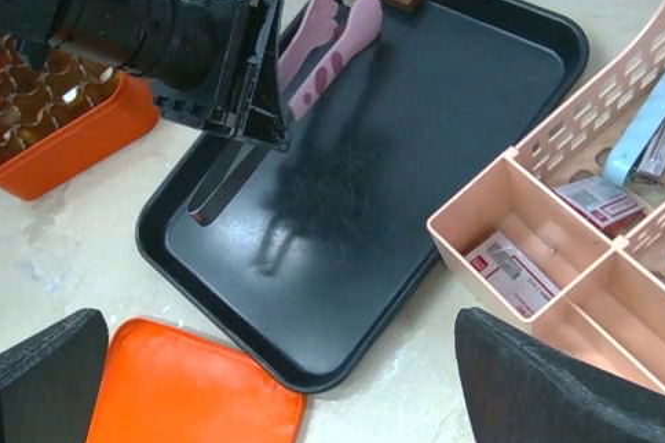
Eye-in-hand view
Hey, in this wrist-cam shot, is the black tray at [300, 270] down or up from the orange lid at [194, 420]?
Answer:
up
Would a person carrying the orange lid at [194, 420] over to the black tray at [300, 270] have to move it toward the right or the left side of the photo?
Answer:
right
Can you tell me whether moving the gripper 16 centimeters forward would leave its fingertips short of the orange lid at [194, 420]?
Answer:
no
